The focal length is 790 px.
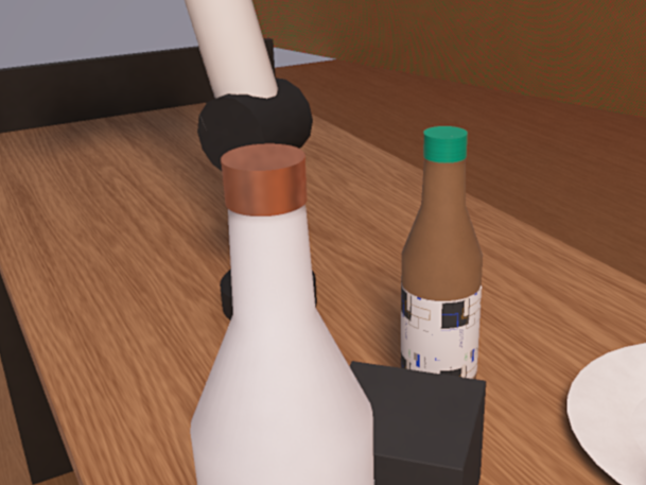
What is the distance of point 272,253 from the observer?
28.7cm

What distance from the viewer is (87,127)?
1404mm

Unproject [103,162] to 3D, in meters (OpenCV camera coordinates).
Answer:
(-0.332, -0.121, 1.229)

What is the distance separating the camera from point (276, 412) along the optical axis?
11.82 inches

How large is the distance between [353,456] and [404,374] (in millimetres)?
228

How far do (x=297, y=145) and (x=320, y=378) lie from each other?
0.453 m

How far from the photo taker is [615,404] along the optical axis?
617mm

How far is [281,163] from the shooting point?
27.9cm

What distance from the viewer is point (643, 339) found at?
0.717 metres

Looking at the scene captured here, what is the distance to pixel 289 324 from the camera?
0.982ft

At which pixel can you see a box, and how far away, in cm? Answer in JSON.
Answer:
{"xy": [423, 439], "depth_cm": 47.4}

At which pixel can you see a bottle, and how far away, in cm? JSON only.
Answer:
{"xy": [441, 265], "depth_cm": 55.4}

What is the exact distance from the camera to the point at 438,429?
19.00 inches

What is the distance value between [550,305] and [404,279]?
0.265 metres

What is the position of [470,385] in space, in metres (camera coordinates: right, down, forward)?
(0.098, 0.095, 0.522)
